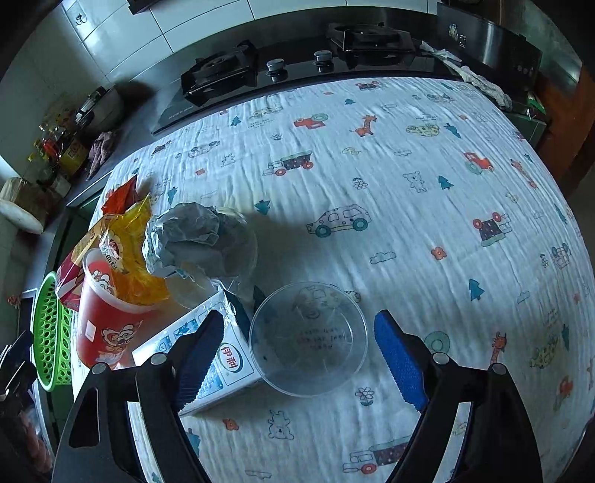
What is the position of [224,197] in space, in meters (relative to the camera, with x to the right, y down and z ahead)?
(-0.079, -0.060, 0.236)

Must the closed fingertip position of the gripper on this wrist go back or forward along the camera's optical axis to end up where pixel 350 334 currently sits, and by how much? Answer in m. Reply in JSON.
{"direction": "forward", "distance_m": 0.026}

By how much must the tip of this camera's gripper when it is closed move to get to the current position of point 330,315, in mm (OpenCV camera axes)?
(23, 10, 35)

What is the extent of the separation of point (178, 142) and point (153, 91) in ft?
2.221

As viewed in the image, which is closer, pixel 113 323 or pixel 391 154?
pixel 113 323

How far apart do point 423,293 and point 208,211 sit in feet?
0.557

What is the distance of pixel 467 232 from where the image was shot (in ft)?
0.534

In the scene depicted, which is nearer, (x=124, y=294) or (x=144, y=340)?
(x=124, y=294)

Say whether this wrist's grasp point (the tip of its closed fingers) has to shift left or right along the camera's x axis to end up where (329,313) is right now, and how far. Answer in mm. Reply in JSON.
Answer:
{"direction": "right", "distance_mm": 23}

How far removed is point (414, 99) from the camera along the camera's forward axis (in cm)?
25.1

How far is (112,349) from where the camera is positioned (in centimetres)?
15.0

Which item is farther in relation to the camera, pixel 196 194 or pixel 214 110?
pixel 214 110

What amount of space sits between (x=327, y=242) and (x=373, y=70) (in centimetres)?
41.0

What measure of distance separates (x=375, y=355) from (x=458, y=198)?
165 millimetres

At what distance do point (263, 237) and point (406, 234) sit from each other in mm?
124

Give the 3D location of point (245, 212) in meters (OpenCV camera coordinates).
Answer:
(-0.050, -0.040, 0.220)

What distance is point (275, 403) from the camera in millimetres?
145

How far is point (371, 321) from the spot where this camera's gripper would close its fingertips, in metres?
0.061

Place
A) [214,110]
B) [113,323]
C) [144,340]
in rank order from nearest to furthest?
[113,323] → [144,340] → [214,110]

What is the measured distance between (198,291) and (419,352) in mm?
170

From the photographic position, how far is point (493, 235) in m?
0.154

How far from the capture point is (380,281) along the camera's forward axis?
6.53 inches

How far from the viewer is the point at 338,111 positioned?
263 millimetres

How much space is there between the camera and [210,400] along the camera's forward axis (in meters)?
0.115

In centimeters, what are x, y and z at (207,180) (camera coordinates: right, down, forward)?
(-11.0, -8.9, 25.6)

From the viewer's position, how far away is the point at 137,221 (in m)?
0.173

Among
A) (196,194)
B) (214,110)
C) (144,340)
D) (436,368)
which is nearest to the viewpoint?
(436,368)
